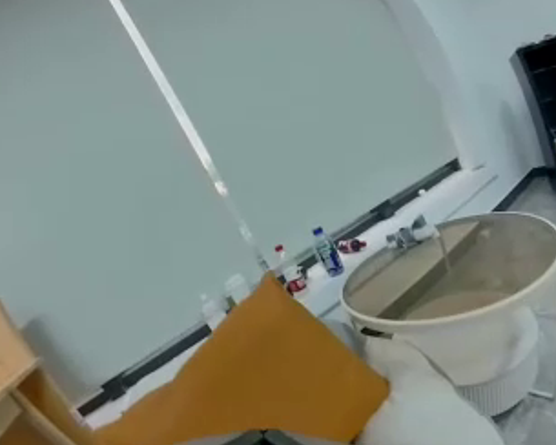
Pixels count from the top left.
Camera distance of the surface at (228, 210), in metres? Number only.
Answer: 1.197
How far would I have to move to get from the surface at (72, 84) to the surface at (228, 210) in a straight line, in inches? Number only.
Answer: 34.7
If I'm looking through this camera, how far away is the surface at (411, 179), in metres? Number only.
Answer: 1.706
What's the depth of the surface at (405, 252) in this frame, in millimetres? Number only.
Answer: 875
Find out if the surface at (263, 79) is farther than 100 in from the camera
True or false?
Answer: false
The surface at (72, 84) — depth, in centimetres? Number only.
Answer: 99.9
